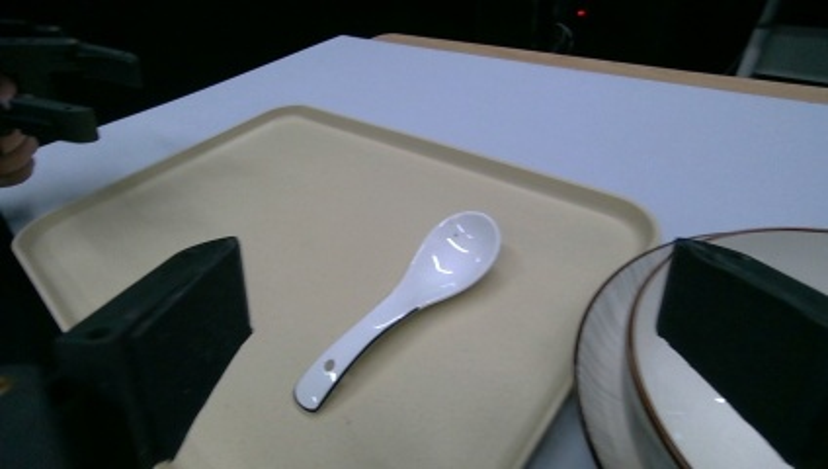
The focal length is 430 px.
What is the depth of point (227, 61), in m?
0.911
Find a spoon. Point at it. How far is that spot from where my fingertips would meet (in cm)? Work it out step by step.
Where the fingertips would meet: at (446, 259), depth ≈ 11.2 cm
Spoon: at (411, 301), depth ≈ 22.7 cm
Forward = object depth - fingertip depth = 22.7 - 11.2 = 11.5 cm
Right of the fingertips ≈ -1.0 cm
Down from the fingertips ≈ 3.0 cm
Distance = √(forward² + right² + down²) = √(11.5² + (-1.0)² + 3.0²) = 11.9 cm
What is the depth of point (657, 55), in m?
1.476
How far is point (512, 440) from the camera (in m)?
0.168
